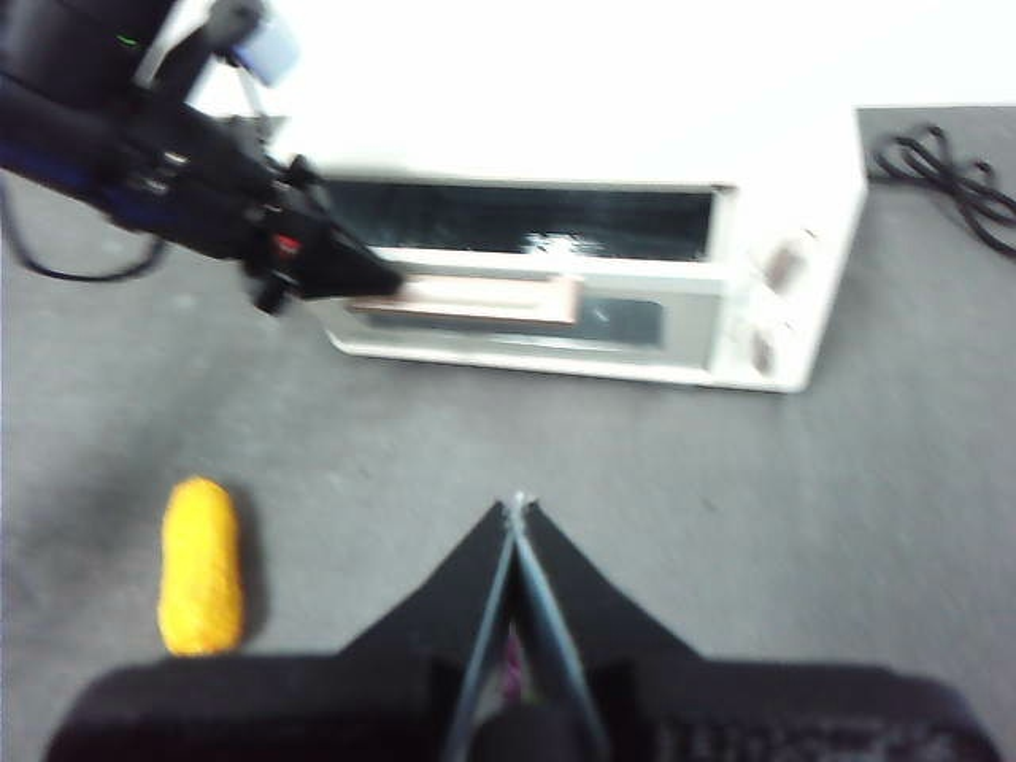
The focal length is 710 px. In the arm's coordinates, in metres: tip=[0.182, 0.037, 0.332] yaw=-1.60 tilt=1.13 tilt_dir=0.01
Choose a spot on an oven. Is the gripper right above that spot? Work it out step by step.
Oven: pixel (794, 238)
Spot straight below the gripper: below the image
Gap right in the image ≈ 0.144 m
Gap up in the image ≈ 0.276 m
Image right, in the arm's axes = (cos(yaw), sin(yaw)) = (cos(-1.60), sin(-1.60)) = (-0.029, -1.000)
Image up, in the arm's axes = (-sin(yaw), cos(yaw)) = (1.000, -0.029)
Move = gap right * image right + gap up * image up = 0.144 * (-0.029, -1.000) + 0.276 * (1.000, -0.029) = (0.272, -0.152) m
Goal = tip + move = (0.182, 0.037) + (0.272, -0.152) = (0.454, -0.115) m
Length of the move = sqrt(0.272^2 + (-0.152)^2) = 0.312 m
Lined up (within 0.02 m)? 0.312 >= 0.02, so no
